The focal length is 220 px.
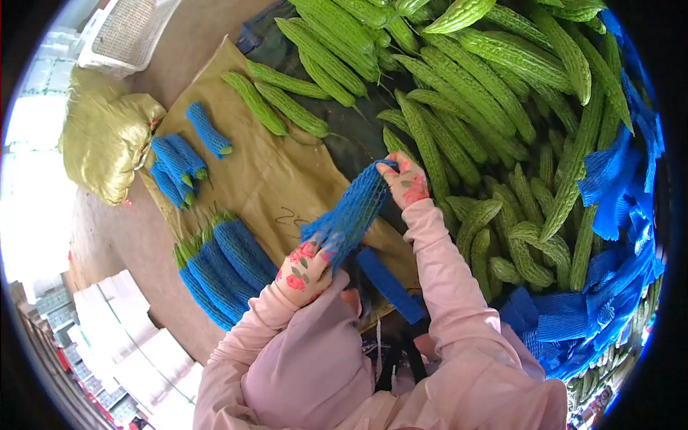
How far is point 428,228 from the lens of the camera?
315mm

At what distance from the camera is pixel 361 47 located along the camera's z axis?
352 mm

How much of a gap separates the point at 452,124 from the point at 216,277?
69.9 centimetres

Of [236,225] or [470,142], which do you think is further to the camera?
[236,225]

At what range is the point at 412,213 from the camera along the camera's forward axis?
1.105ft

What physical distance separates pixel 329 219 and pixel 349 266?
0.204 metres

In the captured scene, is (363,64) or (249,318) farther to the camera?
(363,64)

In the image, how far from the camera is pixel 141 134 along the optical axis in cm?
53.5

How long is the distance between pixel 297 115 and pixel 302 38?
206 mm

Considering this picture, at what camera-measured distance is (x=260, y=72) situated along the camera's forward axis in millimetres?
480

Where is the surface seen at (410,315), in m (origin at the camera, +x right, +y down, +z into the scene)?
(0.194, 0.276, 0.492)

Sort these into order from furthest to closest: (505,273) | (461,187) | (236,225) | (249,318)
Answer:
1. (236,225)
2. (461,187)
3. (505,273)
4. (249,318)

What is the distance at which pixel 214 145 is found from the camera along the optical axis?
550 millimetres

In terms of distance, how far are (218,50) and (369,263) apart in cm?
80.7

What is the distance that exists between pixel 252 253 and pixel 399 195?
432mm

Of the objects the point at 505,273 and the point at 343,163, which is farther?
the point at 343,163

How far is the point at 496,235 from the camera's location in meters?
0.400

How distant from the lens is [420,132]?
1.451ft

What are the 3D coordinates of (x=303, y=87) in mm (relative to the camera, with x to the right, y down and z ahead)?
(-82, -315, 509)

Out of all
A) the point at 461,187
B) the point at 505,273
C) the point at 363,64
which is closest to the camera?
the point at 505,273

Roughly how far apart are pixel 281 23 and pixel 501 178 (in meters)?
0.706

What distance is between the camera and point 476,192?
513mm

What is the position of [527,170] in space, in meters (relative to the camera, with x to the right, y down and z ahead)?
(0.502, -0.099, 0.403)
